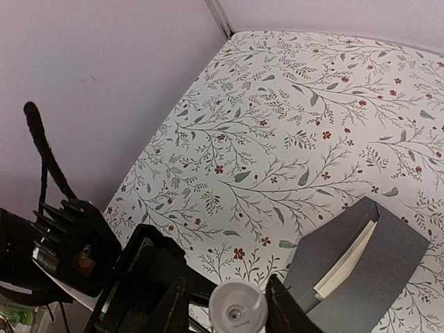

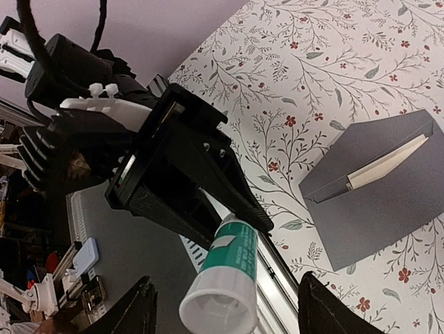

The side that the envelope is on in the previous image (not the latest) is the right.
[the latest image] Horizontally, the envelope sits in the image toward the right.
